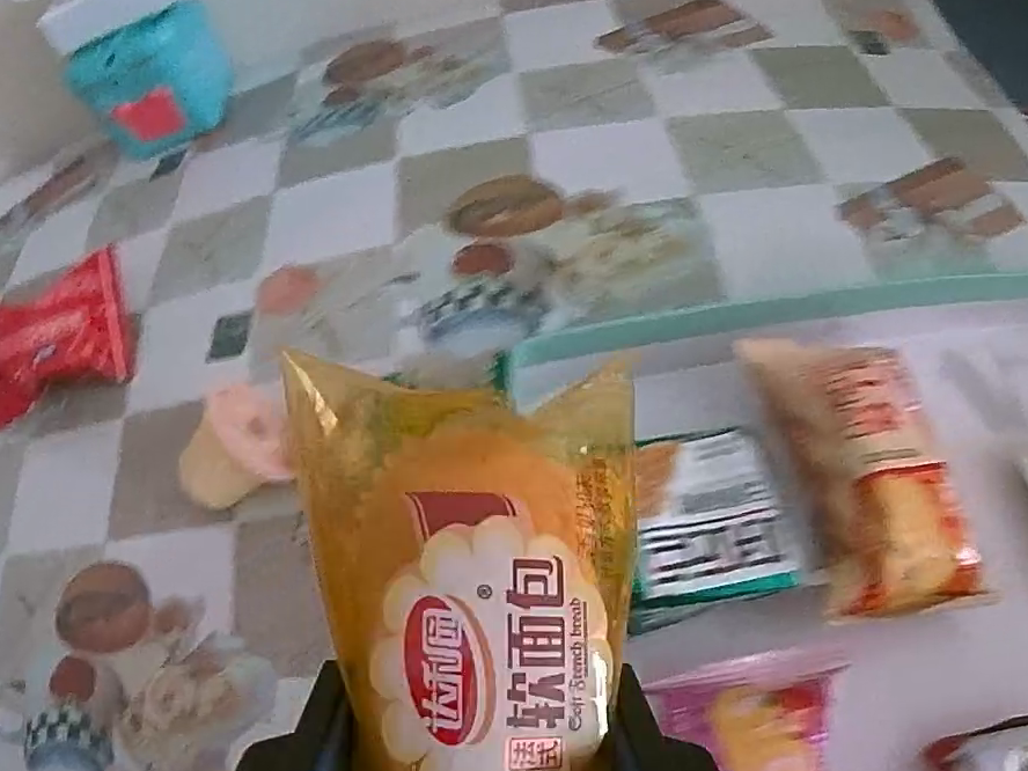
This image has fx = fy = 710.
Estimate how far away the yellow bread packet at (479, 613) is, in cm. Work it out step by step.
Real span ≈ 4.5 cm
Edges: (328, 615), (626, 613)
Span in pixels = √((626 - 328)² + (615 - 613)²) = 298 px
Depth = focal length · real span / span in pixels = 710 · 4.5 / 298 = 10.7 cm
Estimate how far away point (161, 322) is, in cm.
31.2
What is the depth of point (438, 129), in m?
0.33
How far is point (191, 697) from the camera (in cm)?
23.4
